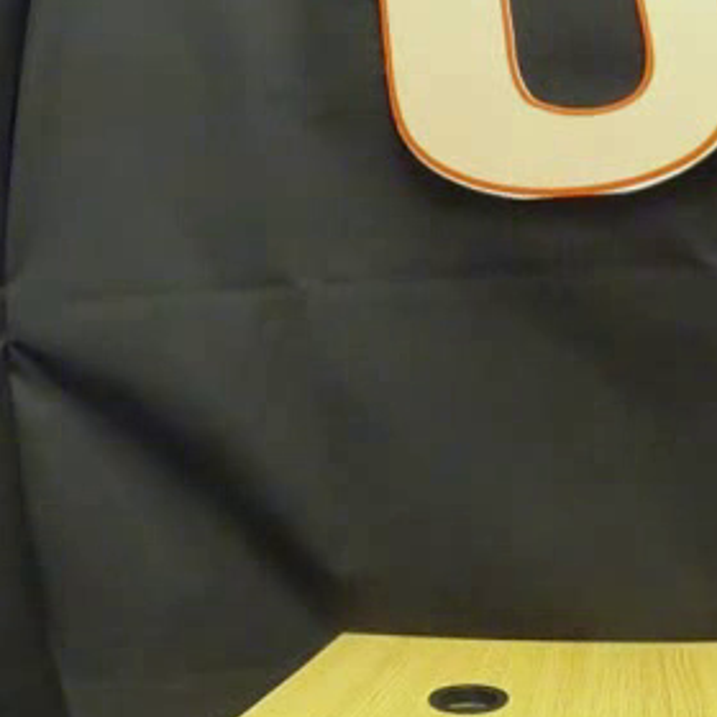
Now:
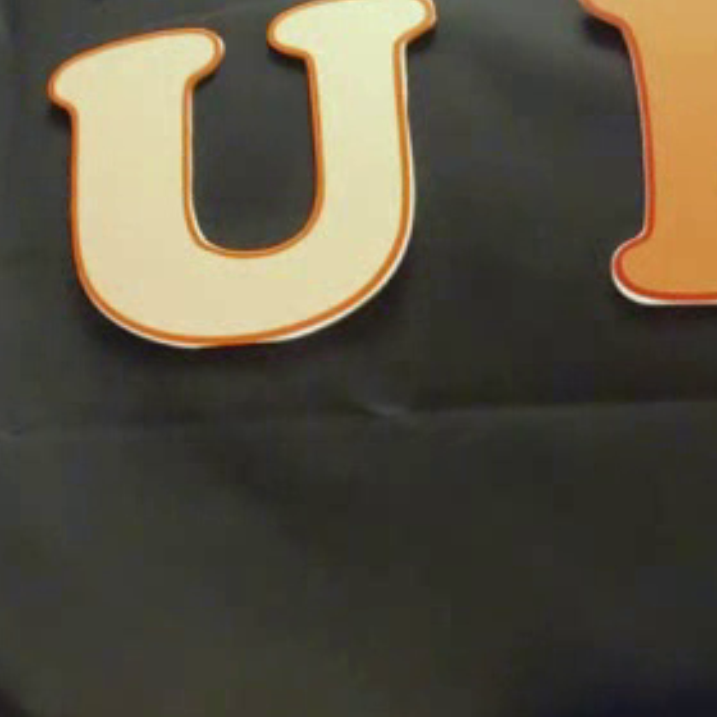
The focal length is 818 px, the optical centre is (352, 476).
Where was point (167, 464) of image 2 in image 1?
[502, 317]
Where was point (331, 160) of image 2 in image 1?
[657, 30]
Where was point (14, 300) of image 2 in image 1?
[323, 158]
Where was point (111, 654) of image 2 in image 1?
[430, 512]
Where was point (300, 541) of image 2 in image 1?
[636, 396]
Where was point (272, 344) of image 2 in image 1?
[609, 196]
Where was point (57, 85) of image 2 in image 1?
out of view
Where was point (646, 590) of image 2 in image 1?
out of view
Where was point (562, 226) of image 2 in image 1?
out of view
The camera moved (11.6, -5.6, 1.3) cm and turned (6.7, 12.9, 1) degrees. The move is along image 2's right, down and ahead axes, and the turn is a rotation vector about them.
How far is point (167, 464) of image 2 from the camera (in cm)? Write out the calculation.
In image 1: (502, 317)
Lens distortion: too large to triangulate
Estimated depth ~ 62.6 cm
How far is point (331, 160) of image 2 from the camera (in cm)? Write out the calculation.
In image 1: (657, 30)
Lens distortion: too large to triangulate
Estimated depth ~ 57.4 cm
